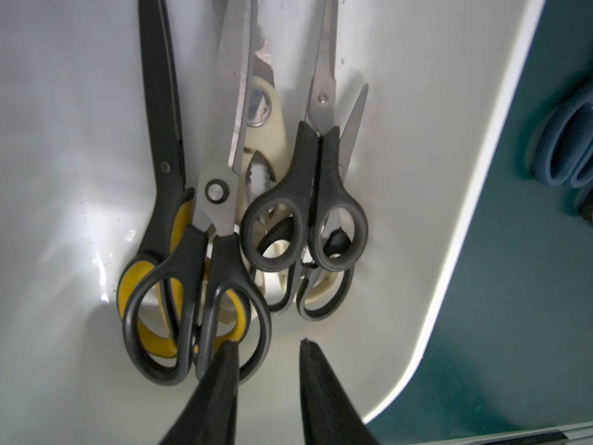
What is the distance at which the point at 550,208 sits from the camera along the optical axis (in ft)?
0.707

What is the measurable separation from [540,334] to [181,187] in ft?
1.239

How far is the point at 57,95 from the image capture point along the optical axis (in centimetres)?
8.7

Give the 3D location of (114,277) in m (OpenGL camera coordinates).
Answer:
(-0.096, -0.027, -0.121)

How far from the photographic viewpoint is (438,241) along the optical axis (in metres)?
0.094

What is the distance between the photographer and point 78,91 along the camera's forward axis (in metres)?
0.089

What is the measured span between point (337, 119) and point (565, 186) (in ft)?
0.663

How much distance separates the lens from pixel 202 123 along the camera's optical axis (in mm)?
110

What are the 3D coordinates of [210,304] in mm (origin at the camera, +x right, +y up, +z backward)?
(-38, -34, -108)

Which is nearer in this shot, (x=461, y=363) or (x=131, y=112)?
(x=131, y=112)

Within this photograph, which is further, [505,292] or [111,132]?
[505,292]

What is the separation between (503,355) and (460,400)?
64 millimetres

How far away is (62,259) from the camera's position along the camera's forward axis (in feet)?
0.345

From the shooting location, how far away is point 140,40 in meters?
0.089

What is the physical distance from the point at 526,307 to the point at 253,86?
312 mm

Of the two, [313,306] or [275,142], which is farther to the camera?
[313,306]

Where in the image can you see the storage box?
(419, 153)

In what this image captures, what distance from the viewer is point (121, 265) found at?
0.120 metres
